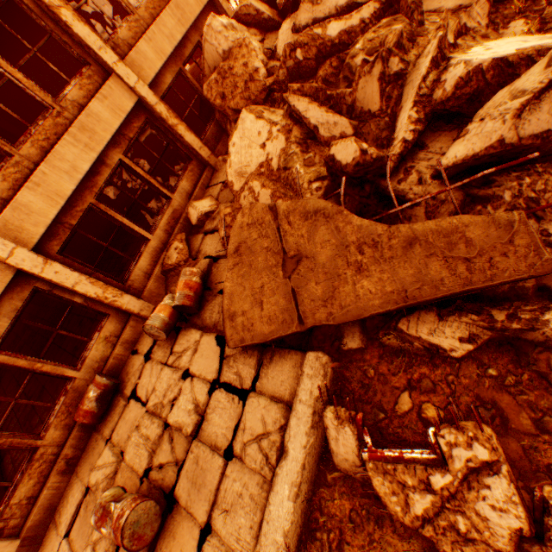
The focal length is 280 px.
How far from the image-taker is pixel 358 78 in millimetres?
4531

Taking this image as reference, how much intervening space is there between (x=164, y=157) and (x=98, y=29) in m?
7.13

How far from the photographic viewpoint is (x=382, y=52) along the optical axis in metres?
3.89

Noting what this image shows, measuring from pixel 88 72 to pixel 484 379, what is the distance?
9.36 metres

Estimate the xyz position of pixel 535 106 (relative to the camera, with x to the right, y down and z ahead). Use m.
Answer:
(2.54, -1.66, 2.71)

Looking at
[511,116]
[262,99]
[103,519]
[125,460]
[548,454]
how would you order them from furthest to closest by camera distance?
1. [262,99]
2. [125,460]
3. [103,519]
4. [511,116]
5. [548,454]

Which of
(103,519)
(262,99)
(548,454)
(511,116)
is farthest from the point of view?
(262,99)

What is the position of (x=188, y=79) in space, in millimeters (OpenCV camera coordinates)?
(-2659, -5960, 8383)

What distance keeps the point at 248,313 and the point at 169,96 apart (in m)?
17.1

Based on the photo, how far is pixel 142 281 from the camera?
7.22 meters

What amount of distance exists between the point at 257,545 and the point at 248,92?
8.78 meters

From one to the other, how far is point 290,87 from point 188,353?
5.68 meters

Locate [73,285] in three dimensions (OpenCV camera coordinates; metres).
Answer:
(-4.35, 0.19, 5.93)

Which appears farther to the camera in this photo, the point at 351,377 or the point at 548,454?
the point at 351,377

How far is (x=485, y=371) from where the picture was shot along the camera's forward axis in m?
2.92

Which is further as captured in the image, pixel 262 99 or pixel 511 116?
pixel 262 99

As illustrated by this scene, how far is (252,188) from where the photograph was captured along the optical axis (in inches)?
231

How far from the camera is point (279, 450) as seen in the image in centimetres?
344

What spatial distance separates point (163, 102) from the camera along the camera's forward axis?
772cm

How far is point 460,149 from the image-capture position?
3104mm

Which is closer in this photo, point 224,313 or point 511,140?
point 511,140

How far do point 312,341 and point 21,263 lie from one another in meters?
5.70

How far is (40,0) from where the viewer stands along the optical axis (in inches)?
221
